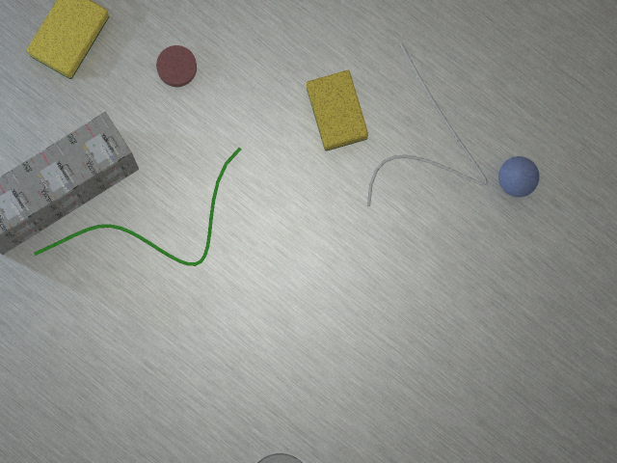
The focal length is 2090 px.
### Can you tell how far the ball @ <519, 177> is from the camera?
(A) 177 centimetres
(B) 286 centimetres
(B) 286 centimetres

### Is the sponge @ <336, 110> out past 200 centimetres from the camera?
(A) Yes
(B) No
(A) Yes

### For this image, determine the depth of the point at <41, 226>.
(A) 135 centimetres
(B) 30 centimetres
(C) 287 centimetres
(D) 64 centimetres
(C) 287 centimetres

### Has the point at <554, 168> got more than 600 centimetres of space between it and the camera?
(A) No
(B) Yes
(A) No

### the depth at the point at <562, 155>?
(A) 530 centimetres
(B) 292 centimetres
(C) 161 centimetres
(B) 292 centimetres

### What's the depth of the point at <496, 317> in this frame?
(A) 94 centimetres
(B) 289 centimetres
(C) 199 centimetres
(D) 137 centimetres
(B) 289 centimetres

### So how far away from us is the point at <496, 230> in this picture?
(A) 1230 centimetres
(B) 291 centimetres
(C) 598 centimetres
(B) 291 centimetres

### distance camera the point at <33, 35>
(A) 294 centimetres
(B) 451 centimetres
(A) 294 centimetres

